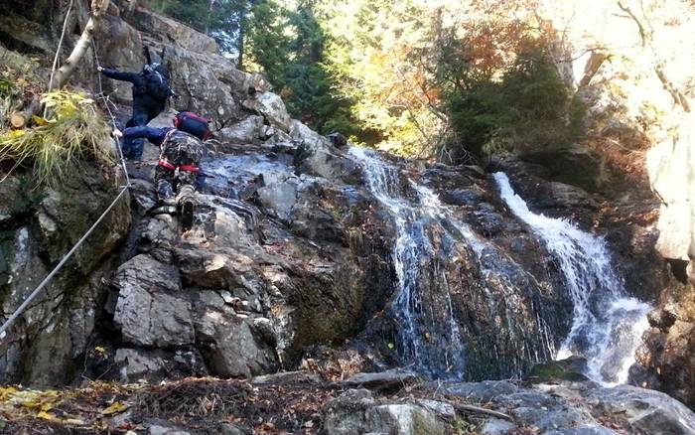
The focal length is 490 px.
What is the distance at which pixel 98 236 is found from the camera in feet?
17.7

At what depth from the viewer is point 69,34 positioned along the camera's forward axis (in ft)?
35.2

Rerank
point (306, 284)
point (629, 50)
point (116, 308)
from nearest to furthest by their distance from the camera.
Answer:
point (116, 308) → point (306, 284) → point (629, 50)

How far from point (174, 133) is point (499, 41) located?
11008 mm

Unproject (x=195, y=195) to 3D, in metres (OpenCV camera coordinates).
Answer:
(-2.18, -0.32, 7.03)

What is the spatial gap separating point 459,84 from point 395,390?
1249cm

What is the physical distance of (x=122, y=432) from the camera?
289 centimetres

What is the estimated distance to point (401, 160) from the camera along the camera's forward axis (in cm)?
1444

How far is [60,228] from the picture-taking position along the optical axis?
4953 mm

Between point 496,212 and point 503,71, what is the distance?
4467mm

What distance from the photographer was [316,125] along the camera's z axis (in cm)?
2203

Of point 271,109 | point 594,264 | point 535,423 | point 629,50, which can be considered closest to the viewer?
point 535,423

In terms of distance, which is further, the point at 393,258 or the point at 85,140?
the point at 393,258

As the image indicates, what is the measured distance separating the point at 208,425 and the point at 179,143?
14.7 ft

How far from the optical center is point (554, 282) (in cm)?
976

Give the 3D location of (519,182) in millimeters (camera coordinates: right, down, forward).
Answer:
(4710, -964, 13469)

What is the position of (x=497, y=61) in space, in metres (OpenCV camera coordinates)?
(4.38, -4.56, 14.35)

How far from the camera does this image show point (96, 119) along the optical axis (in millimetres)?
5551

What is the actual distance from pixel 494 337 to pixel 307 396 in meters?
5.01

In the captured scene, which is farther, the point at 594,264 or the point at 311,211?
the point at 594,264

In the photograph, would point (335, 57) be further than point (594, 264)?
Yes

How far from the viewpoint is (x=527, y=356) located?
828 cm

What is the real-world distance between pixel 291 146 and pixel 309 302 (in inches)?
290
